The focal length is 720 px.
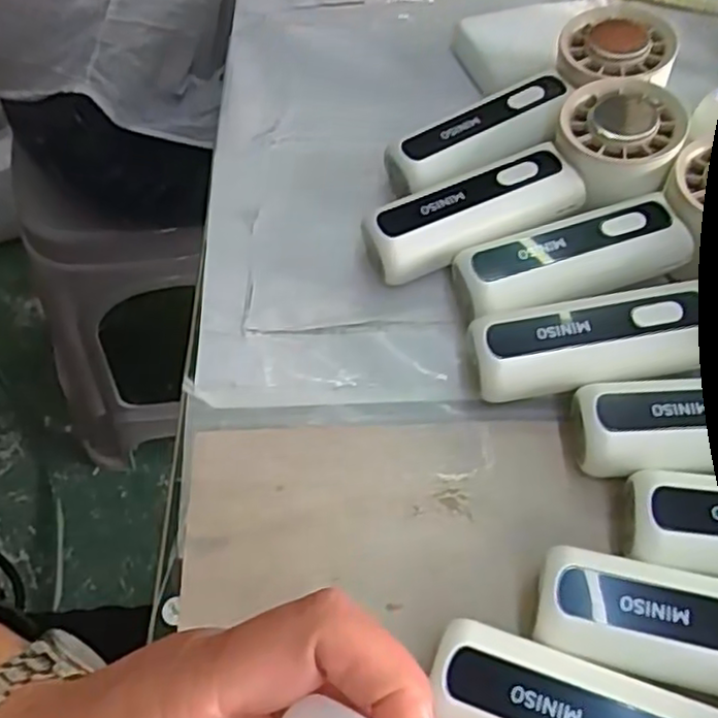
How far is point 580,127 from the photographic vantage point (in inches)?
13.54

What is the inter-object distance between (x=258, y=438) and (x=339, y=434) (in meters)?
0.035

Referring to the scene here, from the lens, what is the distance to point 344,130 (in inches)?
15.99

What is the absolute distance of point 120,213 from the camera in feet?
2.273

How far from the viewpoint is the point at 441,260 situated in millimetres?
340

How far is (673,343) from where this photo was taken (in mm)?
295

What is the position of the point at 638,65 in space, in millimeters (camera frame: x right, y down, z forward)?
(141, -148, 366)

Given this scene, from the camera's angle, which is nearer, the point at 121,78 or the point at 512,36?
the point at 512,36

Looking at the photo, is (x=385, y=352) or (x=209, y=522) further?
(x=385, y=352)

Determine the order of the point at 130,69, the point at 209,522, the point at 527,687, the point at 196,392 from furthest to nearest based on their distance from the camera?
the point at 130,69, the point at 196,392, the point at 209,522, the point at 527,687

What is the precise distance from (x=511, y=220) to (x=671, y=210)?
0.231 ft

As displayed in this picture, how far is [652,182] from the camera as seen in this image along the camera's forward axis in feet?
1.097

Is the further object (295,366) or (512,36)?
(512,36)

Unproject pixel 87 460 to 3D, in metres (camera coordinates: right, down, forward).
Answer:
(-0.400, 0.150, 1.065)

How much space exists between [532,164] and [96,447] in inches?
34.96

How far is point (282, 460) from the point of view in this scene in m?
0.301

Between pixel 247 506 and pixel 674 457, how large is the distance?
16.7 centimetres

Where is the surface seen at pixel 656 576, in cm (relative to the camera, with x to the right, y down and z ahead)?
(10.3, 7.5, 25.2)

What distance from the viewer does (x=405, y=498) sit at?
29.3cm

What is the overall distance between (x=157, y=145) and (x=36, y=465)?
676mm

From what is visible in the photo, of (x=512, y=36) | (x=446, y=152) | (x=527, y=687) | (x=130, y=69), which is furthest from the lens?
(x=130, y=69)

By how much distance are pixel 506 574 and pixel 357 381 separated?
0.337 feet

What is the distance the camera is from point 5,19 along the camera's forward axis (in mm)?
534
